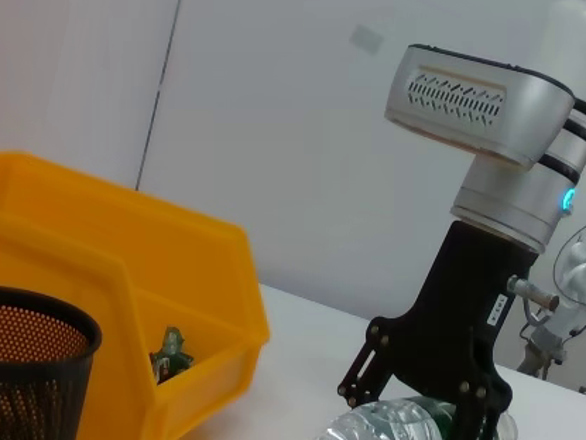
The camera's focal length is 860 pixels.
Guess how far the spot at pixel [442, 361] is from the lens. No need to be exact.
Approx. 51 cm

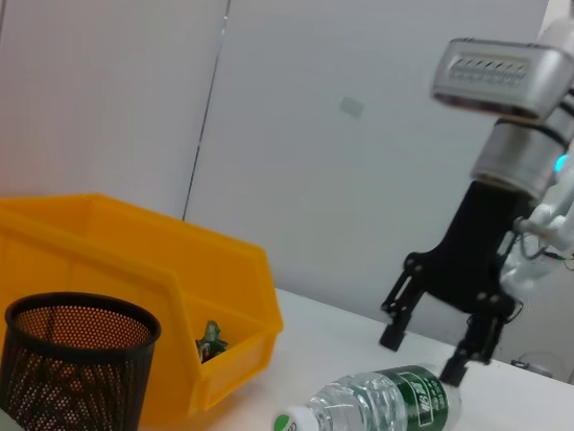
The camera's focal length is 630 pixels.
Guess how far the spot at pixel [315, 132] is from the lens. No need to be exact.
Approx. 87 cm

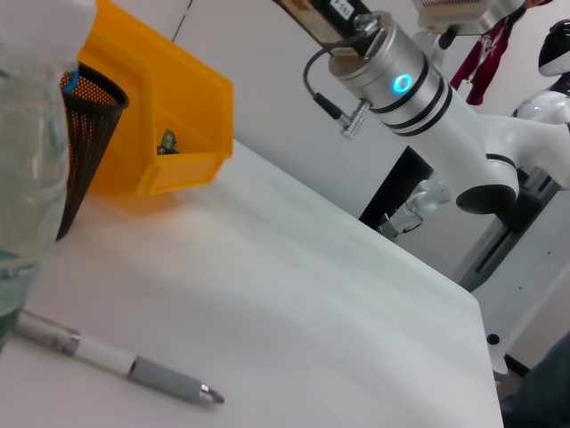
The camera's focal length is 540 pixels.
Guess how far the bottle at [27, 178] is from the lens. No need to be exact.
Approx. 15 cm

